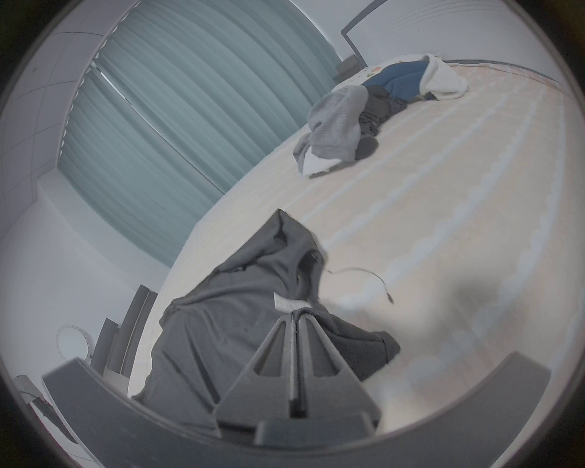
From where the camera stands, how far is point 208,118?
1.13 metres

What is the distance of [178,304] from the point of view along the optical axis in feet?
1.23

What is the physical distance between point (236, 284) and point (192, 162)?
1.63 m

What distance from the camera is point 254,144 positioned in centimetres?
135.6

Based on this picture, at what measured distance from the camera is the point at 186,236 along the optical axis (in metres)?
1.86

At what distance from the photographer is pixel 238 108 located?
112.8 centimetres

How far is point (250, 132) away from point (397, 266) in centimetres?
157.5

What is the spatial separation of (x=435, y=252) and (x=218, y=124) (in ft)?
5.49

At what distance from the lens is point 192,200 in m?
1.58

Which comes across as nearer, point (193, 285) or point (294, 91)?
point (193, 285)

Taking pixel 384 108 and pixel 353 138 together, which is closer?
pixel 353 138

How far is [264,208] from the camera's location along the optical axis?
1.345 ft

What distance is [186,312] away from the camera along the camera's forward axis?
32.1 centimetres

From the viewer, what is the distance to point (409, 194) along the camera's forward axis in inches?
6.18

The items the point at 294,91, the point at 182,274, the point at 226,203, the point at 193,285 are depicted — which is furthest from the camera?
the point at 294,91

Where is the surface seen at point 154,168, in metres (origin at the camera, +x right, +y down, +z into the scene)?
(-1.463, -0.690, 1.276)

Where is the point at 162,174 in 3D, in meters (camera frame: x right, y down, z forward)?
(-1.392, -0.636, 1.337)

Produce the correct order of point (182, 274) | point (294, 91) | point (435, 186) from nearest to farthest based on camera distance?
1. point (435, 186)
2. point (182, 274)
3. point (294, 91)

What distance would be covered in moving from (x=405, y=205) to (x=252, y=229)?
1.042ft

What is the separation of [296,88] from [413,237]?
63.52 inches

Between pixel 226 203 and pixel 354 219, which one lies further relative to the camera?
pixel 226 203

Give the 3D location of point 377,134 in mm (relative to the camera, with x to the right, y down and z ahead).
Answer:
(189, -218, 287)

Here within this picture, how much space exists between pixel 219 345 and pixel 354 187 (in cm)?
30.4
